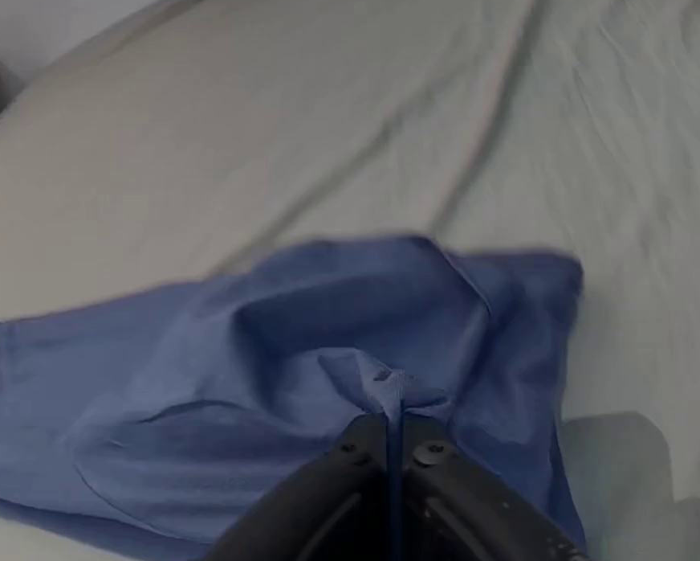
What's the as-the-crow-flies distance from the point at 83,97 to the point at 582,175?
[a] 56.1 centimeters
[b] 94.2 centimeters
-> [b]
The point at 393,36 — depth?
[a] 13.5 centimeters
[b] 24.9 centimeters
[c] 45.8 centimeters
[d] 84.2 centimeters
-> [c]
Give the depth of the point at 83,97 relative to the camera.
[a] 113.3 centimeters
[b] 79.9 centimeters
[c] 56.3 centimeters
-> [b]
